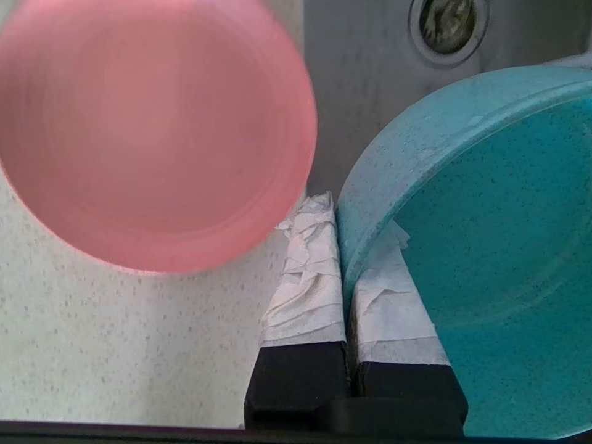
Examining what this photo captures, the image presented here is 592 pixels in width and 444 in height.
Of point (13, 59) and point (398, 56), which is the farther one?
point (398, 56)

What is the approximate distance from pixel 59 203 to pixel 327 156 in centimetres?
35.1

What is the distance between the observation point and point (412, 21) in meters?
0.515

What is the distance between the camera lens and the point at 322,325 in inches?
3.33

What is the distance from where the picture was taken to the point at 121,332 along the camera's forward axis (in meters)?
0.319

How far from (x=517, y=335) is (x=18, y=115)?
30.0 centimetres

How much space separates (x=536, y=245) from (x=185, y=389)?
0.298m

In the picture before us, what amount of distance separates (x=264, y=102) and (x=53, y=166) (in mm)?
147

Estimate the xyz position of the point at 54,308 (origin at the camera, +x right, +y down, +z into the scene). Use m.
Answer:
(-0.182, 0.065, 0.301)

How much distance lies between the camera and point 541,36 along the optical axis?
0.566 meters

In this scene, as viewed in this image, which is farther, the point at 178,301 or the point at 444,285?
the point at 178,301

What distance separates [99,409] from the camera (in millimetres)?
332

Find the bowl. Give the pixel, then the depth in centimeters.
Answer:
(517, 246), 17.1 centimeters

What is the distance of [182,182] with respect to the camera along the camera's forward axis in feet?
0.957

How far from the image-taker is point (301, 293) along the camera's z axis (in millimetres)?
92

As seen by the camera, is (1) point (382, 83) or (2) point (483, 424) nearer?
(2) point (483, 424)

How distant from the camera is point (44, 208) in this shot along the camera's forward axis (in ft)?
0.852

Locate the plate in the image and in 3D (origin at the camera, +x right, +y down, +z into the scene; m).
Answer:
(147,130), at (-0.102, -0.063, 0.277)

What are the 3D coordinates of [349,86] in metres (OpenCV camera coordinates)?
(0.070, -0.175, 0.521)
